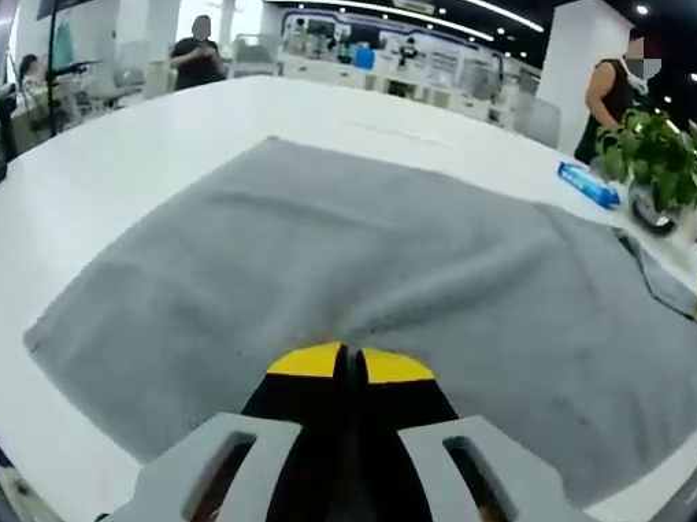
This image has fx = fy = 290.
**Question:** Find the distance between pixel [195, 288] and pixel [515, 145]. (in centimeters)
**Answer:** 86.1cm

**Question:** From where this photo was taken, how far away is pixel [359, 236], in centimeters?
**Answer:** 19.0cm

**Question:** Check the photo: how much farther is pixel [240, 55] than pixel [273, 155], in centimeters?
**Answer:** 172.7cm

